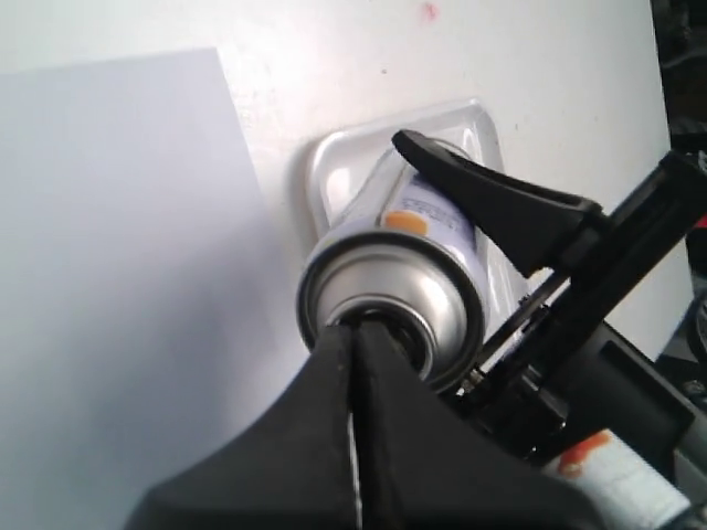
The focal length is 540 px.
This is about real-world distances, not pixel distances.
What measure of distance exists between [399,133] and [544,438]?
11.9cm

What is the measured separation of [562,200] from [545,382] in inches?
2.45

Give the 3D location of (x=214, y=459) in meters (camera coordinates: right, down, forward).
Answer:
(-0.016, 0.026, 0.065)

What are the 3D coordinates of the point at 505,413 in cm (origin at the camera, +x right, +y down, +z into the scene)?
(4.9, 5.6, 17.6)

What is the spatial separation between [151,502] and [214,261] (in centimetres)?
20.7

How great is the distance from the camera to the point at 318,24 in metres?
0.306

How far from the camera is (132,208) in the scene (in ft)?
0.751

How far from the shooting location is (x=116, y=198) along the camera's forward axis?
224 mm

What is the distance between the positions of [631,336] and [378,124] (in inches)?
18.14

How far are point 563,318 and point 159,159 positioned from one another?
175mm

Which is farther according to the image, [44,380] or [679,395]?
[44,380]

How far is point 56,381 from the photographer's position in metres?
0.207

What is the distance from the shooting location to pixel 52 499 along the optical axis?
205mm

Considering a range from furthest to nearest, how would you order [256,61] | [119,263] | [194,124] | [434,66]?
1. [434,66]
2. [256,61]
3. [194,124]
4. [119,263]

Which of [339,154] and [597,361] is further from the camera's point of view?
[339,154]

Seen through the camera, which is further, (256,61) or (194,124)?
(256,61)

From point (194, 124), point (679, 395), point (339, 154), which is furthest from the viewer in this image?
point (339, 154)

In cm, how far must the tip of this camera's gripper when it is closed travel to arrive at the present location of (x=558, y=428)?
8.4

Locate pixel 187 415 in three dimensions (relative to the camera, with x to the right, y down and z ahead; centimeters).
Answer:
(-7.3, 7.8, 24.3)

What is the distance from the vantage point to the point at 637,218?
180 millimetres

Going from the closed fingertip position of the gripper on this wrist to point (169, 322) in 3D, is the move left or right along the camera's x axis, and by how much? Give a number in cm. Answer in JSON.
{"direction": "left", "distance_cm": 8.1}

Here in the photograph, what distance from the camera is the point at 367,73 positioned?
1.090 feet

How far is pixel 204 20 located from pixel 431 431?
0.236 m

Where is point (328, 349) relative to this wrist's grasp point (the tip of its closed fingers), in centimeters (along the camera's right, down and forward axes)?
(-0.6, -1.1, -1.8)

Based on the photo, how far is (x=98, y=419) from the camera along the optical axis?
217mm

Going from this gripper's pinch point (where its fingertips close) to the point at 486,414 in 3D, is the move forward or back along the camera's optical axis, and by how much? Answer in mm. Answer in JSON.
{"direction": "forward", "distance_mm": 58}

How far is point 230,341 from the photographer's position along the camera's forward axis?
0.850ft
